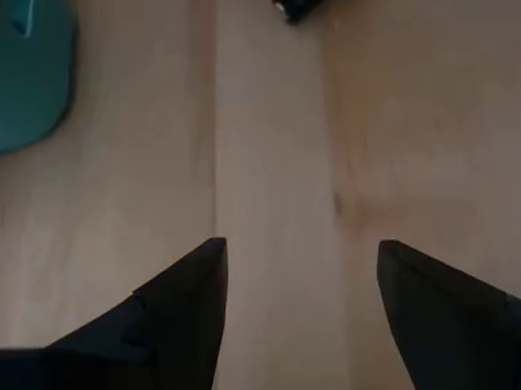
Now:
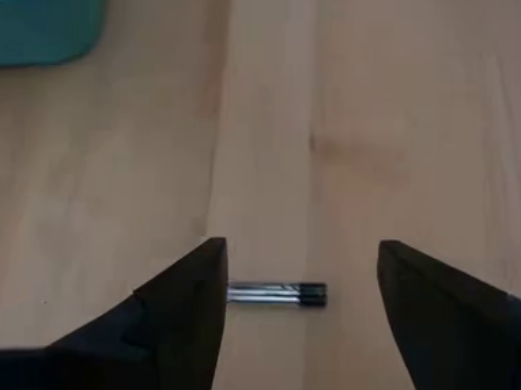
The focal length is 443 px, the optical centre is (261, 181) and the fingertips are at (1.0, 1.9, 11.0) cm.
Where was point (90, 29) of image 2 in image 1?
[57, 99]
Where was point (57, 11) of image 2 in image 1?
[4, 92]
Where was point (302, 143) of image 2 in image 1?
[325, 208]
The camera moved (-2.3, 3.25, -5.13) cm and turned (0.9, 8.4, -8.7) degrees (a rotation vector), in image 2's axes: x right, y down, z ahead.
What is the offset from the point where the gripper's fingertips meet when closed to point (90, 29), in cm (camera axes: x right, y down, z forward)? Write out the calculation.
In image 1: (57, 99)
Lens distortion: small
Corrected for the turn = (57, 99) rotated by (-0.9, -8.4, 8.7) degrees = (-11, 62)
Shift in x = -11 − 90 = -101 px
Pixels from centre = -11 − 261 = -272 px
Depth = (focal length × move right − pixels from centre × move ahead) ÷ shift = (443 × (-2.3) − (-272) × (-5.13)) ÷ (-101) = (-1018.9 − 1395.36) ÷ (-101) = -2414.26 ÷ (-101) = 23.9 cm
Right of the camera = (x − centre x) × depth ÷ focal length = (90 − 261) × 23.9 ÷ 443 = -9.2 cm
Down from the camera = (y − centre y) × depth ÷ focal length = (29 − 181) × 23.9 ÷ 443 = -8.2 cm
Offset = (right, down, depth) − fingertips = (-9.2, -8.2, 23.9) − (1.0, 1.9, 11.0) = (-10.2, -10.1, 12.9) cm
Between the fingers? no
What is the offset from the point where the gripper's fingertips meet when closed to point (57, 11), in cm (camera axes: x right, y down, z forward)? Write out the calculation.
In image 1: (4, 92)
Lens distortion: small
Corrected for the turn = (4, 92) rotated by (-0.9, -8.4, 8.7) degrees = (-72, 44)
Shift in x = -72 − 57 = -129 px
Pixels from centre = -72 − 261 = -333 px
Depth = (focal length × move right − pixels from centre × move ahead) ÷ shift = (443 × (-2.3) − (-333) × (-5.13)) ÷ (-129) = (-1018.9 − 1708.29) ÷ (-129) = -2727.19 ÷ (-129) = 21.1 cm
Right of the camera ≈ -9.9 cm
Down from the camera ≈ -8.2 cm
Offset = (right, down, depth) − fingertips = (-9.9, -8.2, 21.1) − (1.0, 1.9, 11.0) = (-10.9, -10.1, 10.1) cm
Between the fingers? no
